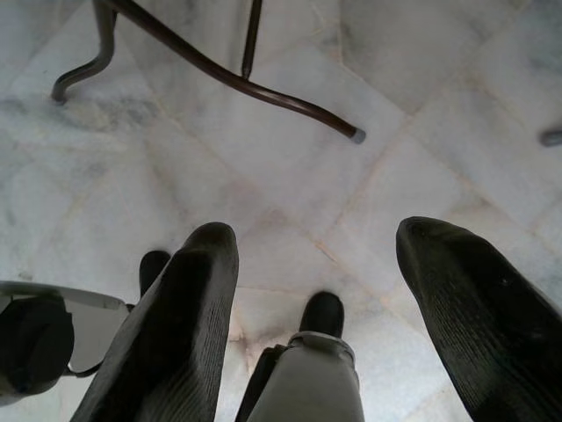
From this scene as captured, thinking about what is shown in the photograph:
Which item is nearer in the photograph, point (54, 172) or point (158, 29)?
point (158, 29)

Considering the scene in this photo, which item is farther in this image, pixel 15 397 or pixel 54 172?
pixel 54 172

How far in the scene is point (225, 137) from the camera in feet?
2.26

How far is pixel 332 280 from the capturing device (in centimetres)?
63.2

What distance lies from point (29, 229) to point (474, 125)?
0.90 m

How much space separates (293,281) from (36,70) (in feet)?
2.41

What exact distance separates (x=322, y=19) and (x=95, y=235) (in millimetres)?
625

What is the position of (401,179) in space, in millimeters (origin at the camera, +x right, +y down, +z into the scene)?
(222, -51, 640)

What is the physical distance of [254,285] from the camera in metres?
0.65

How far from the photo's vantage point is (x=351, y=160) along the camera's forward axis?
2.148ft

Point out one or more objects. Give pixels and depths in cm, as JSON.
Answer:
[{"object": "pale tiled floor", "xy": [264, 176], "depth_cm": 67.1}]

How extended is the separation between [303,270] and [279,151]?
22.8cm

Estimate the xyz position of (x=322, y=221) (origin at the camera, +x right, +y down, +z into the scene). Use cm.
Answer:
(7.8, 2.5, 64.8)

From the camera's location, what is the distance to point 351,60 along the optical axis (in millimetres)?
678

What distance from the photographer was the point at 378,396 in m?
0.60

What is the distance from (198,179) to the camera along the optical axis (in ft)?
2.25

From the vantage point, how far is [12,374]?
28.5 centimetres

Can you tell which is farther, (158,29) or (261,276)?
(261,276)
